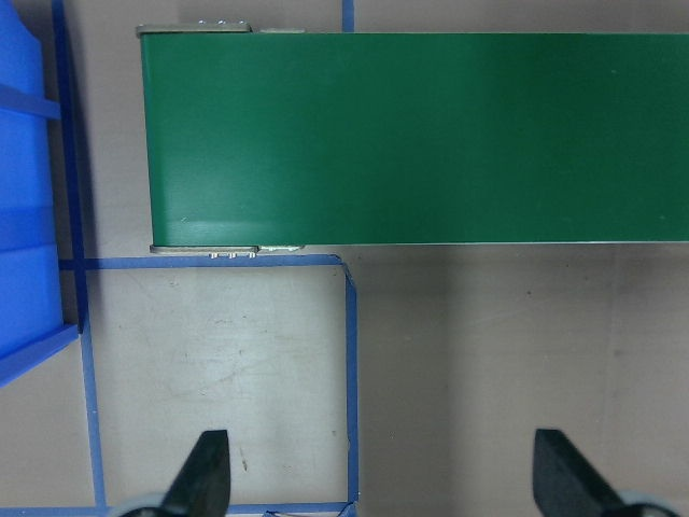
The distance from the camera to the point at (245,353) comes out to 17.9 inches.
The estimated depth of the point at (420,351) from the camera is 18.0 inches.
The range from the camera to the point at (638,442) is 18.7 inches.
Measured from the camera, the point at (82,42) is 16.3 inches away.
